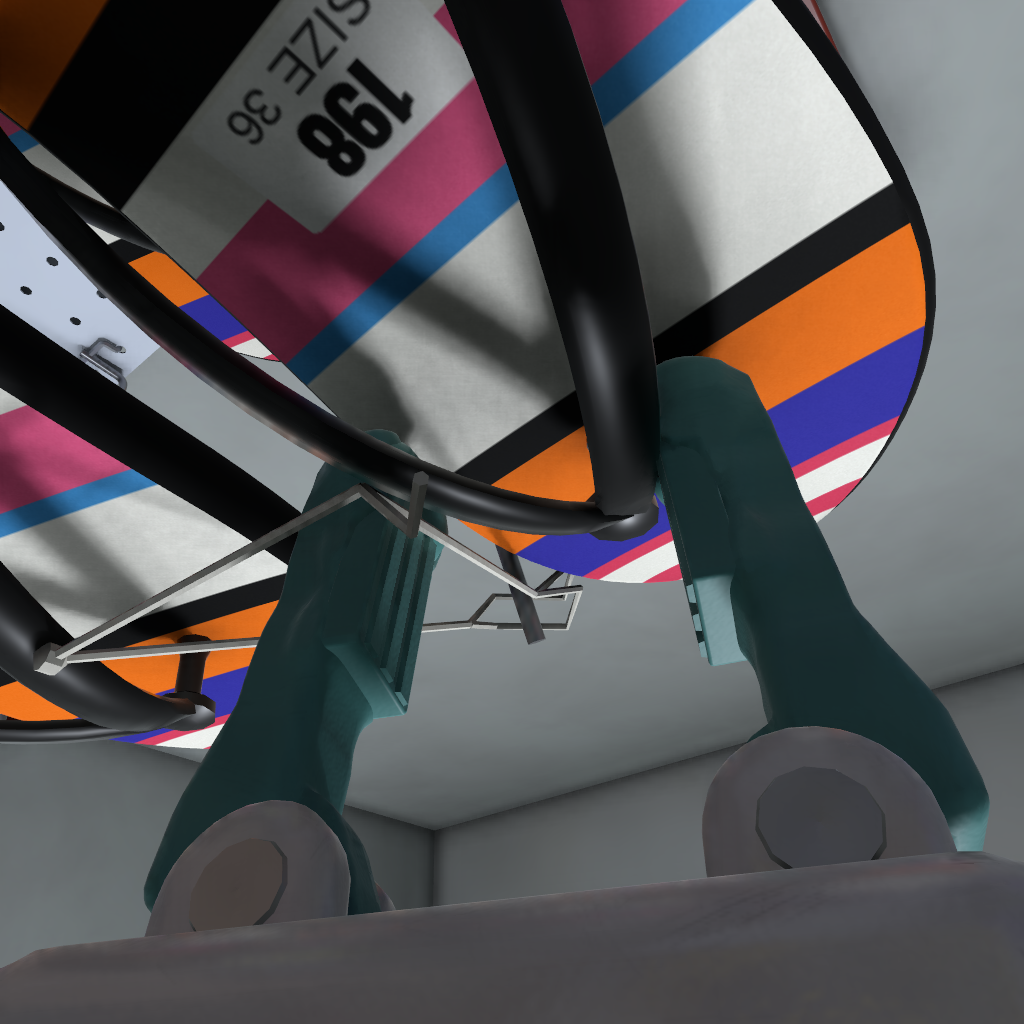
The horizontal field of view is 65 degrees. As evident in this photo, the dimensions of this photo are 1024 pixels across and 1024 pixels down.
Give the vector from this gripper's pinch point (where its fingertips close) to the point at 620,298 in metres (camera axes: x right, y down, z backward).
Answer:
(0.007, -0.013, 0.043)

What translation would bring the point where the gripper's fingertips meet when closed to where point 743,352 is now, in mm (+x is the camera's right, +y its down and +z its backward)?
(32, -17, 0)

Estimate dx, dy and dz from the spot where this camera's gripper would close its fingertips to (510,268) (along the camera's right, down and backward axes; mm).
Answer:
(-4, -25, 14)

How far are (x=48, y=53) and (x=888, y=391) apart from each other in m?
0.124

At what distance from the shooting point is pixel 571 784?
45.35 inches

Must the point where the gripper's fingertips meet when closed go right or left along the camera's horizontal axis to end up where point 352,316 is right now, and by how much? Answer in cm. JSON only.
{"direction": "left", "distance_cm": 2.6}

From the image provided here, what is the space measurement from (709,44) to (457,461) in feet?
0.243

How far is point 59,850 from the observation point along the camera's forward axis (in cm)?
86.0

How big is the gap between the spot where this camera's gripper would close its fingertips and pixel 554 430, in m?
0.014

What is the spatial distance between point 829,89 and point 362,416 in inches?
3.09

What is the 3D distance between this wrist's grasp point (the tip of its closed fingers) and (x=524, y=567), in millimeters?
571

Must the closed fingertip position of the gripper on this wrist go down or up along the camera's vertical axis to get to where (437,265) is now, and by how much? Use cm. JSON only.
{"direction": "up", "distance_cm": 2.5}

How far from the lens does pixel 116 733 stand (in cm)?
14.8

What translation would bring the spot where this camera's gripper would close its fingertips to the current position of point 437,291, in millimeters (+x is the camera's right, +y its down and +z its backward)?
(-14, -23, 12)

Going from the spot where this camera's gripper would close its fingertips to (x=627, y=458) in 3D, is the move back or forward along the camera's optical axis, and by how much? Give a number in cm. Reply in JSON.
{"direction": "back", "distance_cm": 2.2}

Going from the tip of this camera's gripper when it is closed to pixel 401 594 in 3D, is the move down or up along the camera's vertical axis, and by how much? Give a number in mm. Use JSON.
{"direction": "down", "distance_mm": 19}

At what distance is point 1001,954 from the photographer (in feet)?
0.129

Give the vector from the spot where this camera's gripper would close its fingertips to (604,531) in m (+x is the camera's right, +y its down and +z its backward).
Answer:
(0.011, 0.011, -0.004)

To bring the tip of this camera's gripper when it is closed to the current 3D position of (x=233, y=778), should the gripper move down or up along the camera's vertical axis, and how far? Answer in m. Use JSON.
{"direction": "down", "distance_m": 0.036}

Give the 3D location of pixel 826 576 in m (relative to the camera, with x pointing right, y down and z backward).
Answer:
(0.032, 0.007, -0.081)
